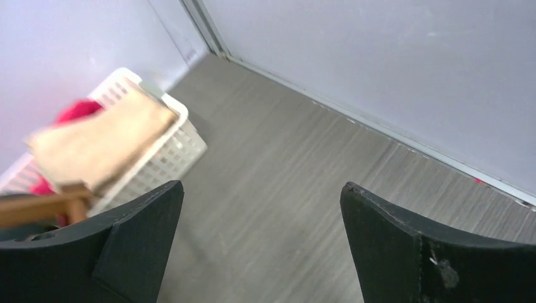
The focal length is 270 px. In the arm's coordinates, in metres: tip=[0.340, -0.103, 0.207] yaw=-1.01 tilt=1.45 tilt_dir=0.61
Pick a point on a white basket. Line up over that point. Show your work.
White basket: at (162, 165)
Spot straight below the gripper: (320, 260)
Gap right in the picture ≈ -0.192 m
Gap up in the picture ≈ 0.124 m
Picture right, in the arm's axes = (cos(yaw), sin(yaw)) = (cos(-1.01), sin(-1.01)) = (0.532, -0.847)
Picture up, in the arm's axes = (-sin(yaw), cos(yaw)) = (0.847, 0.532)
Move = gap right * picture right + gap up * picture up = -0.192 * (0.532, -0.847) + 0.124 * (0.847, 0.532) = (0.003, 0.229) m
Goal = tip + move = (0.340, -0.103) + (0.003, 0.229) = (0.343, 0.126) m
Distance to move = sqrt(0.003^2 + 0.229^2) = 0.229 m
Lined up to begin with (within 0.02 m)? 0.229 >= 0.02, so no
